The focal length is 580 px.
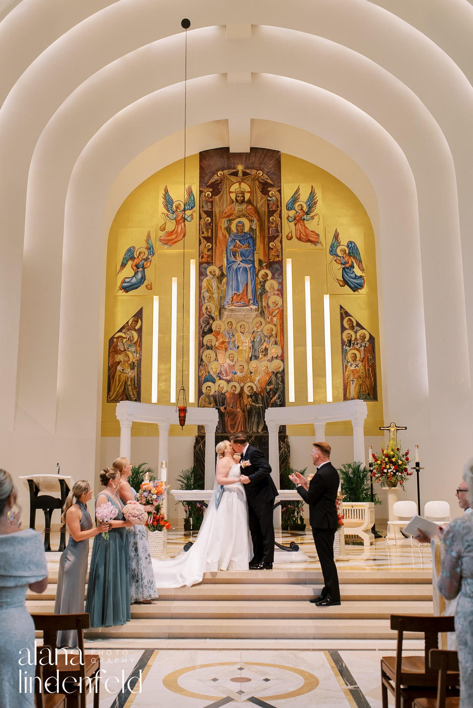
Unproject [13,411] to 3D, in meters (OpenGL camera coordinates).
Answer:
(-4.24, -1.10, -11.08)

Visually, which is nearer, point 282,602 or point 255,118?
point 282,602

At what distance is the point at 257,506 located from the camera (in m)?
7.82

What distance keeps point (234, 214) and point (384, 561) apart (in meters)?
11.7

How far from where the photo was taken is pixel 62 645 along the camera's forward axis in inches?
204

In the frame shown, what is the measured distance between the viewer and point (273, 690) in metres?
4.42

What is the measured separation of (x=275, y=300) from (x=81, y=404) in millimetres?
6391

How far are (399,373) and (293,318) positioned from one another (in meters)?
3.71

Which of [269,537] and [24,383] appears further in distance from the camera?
[24,383]

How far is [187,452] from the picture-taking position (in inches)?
634

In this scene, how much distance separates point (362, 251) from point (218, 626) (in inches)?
515

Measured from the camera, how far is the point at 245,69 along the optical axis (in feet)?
43.6

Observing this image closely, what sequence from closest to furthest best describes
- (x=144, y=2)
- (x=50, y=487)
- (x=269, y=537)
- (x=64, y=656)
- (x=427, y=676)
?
(x=427, y=676) → (x=64, y=656) → (x=269, y=537) → (x=50, y=487) → (x=144, y=2)

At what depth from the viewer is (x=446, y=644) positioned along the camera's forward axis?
379cm

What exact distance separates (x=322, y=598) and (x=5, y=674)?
4569 mm

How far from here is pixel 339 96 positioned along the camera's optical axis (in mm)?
14211

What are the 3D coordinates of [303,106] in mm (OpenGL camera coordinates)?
(1717, 6298, -14820)

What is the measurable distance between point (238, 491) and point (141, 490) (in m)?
1.88

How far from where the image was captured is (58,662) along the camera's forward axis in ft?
12.7

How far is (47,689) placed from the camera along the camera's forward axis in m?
3.50

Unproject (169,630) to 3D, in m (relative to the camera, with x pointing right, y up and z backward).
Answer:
(-0.70, -2.86, -6.03)

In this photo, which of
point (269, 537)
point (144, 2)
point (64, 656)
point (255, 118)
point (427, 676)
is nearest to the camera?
point (427, 676)

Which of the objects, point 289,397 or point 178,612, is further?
point 289,397
